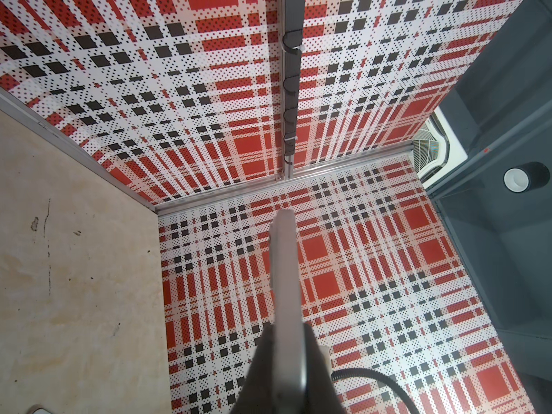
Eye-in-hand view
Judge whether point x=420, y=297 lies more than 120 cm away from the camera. no
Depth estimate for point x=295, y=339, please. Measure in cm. 6.8 cm
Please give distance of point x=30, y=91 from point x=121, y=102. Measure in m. 0.125 m
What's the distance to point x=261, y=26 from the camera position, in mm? 386 mm
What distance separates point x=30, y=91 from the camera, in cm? 41.2 cm
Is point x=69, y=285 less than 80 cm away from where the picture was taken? yes
